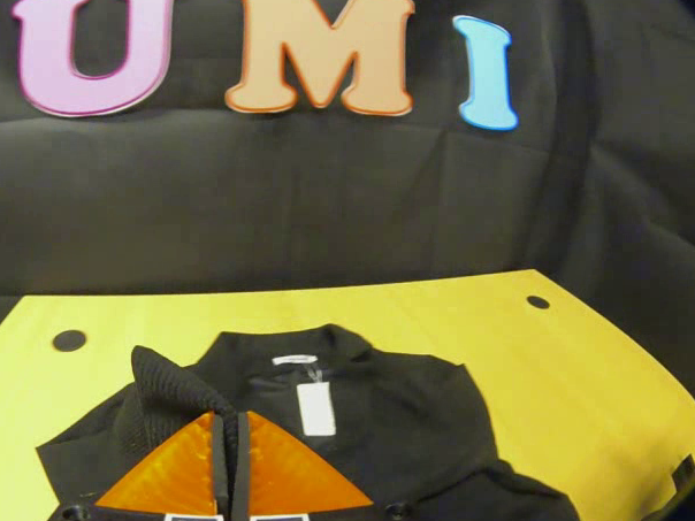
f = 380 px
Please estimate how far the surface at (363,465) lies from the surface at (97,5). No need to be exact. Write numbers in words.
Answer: Seventy-six centimetres.
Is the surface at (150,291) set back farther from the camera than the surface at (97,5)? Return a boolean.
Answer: True
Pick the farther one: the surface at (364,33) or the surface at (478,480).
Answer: The surface at (364,33).
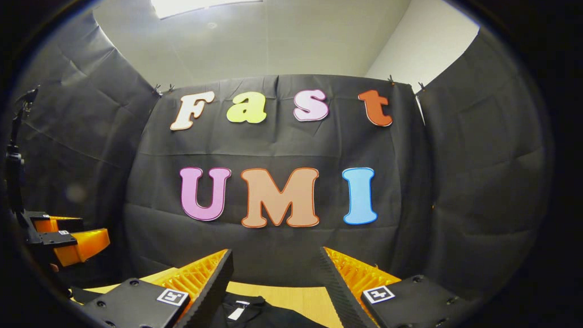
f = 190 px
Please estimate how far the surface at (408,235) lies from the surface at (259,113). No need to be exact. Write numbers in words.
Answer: One hundred ten centimetres.
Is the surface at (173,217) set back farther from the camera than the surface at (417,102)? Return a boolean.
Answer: False
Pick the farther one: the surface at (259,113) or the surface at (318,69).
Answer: The surface at (318,69).
